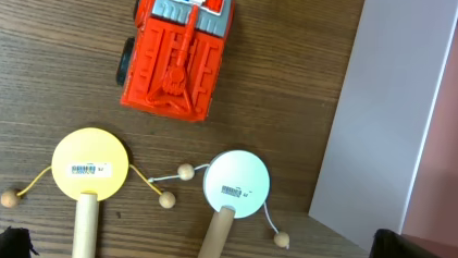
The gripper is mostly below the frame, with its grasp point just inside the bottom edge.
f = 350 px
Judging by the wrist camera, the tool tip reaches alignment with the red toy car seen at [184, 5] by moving up.
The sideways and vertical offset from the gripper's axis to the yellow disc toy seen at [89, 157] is 75 mm to the left and 54 mm down.
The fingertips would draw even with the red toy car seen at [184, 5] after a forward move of 124 mm.
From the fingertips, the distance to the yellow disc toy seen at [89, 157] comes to 161 mm.
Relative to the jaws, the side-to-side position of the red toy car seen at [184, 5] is 9 mm to the left.
